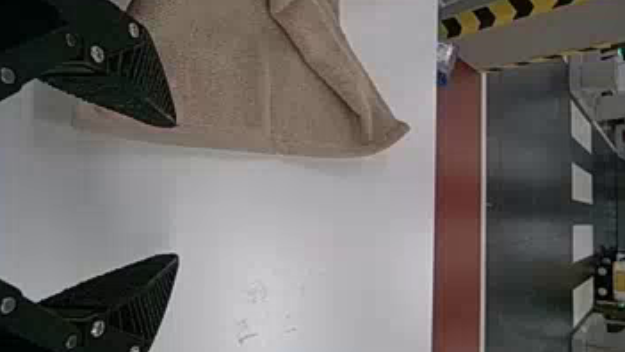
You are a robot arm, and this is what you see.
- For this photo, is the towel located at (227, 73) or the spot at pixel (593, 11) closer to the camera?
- The towel located at (227, 73).
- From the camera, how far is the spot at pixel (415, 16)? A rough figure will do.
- 0.5 meters.
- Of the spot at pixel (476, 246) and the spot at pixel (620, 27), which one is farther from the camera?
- The spot at pixel (476, 246).
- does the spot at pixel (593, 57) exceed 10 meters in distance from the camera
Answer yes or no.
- No.
